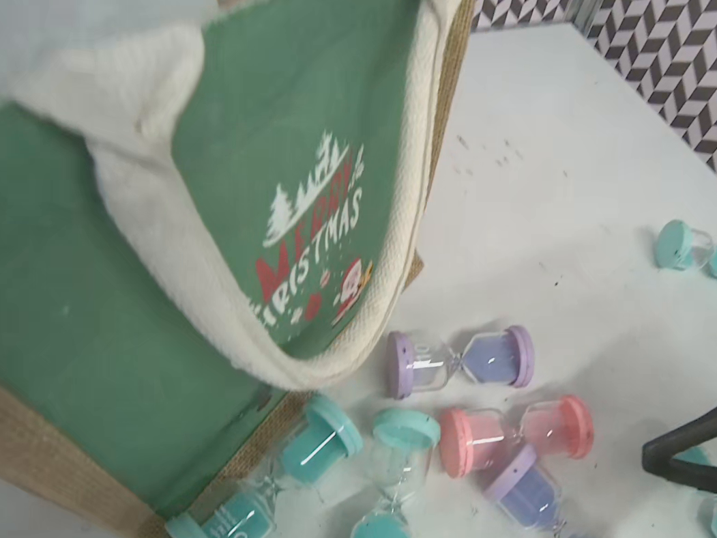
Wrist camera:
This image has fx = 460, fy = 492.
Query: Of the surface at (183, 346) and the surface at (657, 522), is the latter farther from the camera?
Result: Yes.
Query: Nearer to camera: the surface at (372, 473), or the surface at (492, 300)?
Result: Comparing the surface at (372, 473) and the surface at (492, 300), the smaller distance from the camera belongs to the surface at (372, 473).
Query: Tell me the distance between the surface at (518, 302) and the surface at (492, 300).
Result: The real-world distance between the surface at (518, 302) and the surface at (492, 300) is approximately 0.9 inches.
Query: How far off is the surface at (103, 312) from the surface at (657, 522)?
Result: The actual distance between the surface at (657, 522) and the surface at (103, 312) is close to 14.2 inches.
